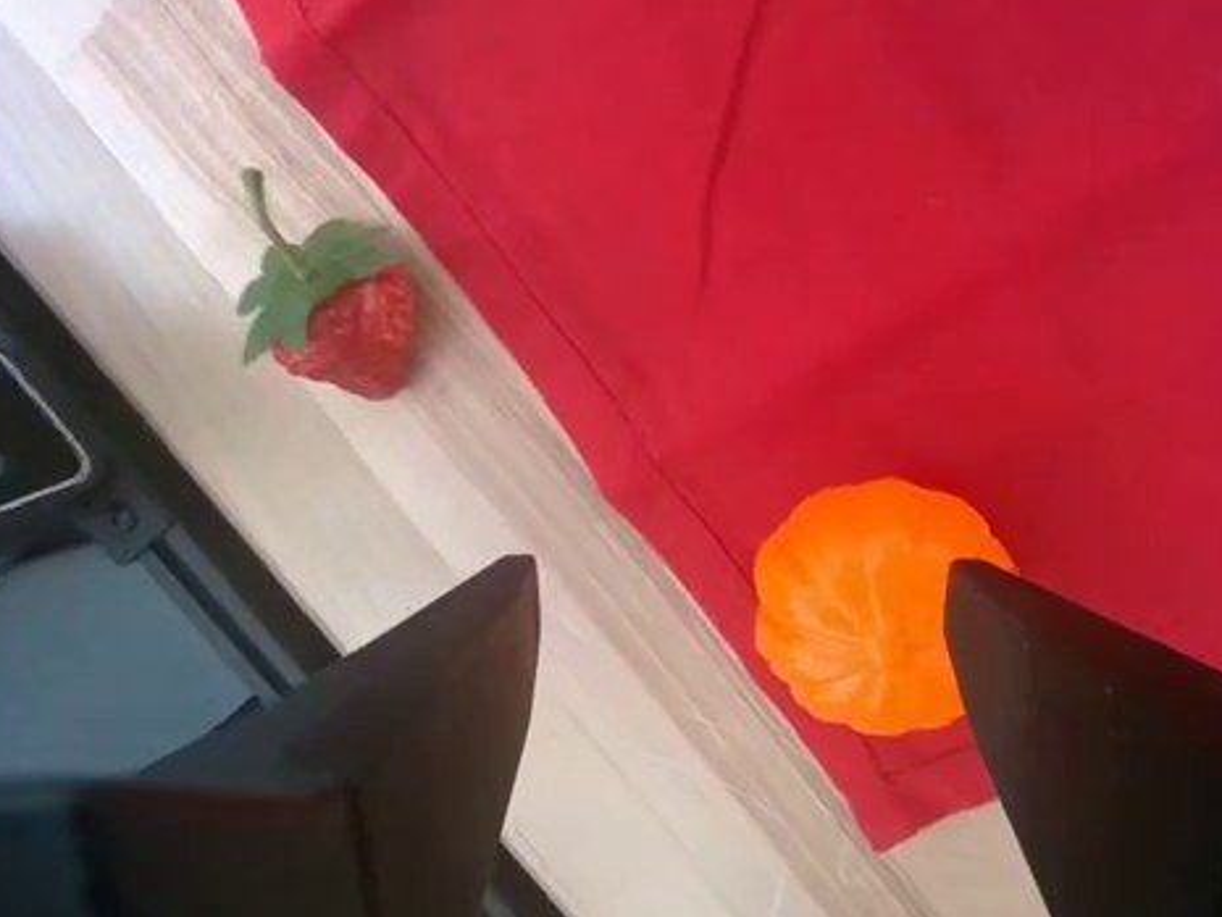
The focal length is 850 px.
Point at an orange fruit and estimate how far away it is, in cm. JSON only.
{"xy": [873, 605], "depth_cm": 15.6}
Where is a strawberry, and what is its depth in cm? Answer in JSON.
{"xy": [345, 324], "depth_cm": 17.5}
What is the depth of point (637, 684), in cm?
21.5
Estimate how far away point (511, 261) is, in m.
0.190
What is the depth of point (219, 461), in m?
0.228
